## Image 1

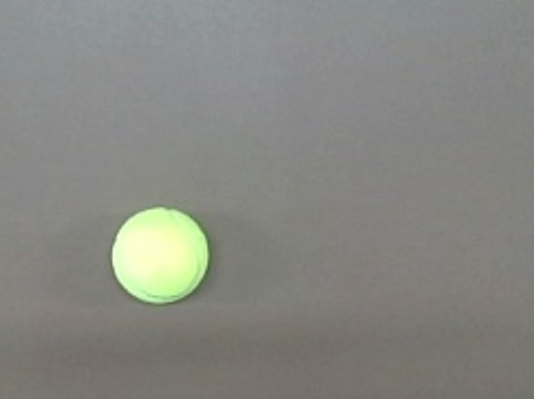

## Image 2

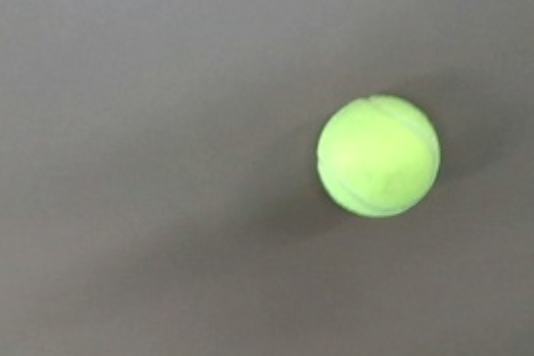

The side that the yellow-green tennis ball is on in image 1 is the left.
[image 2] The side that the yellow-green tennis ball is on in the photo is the right.
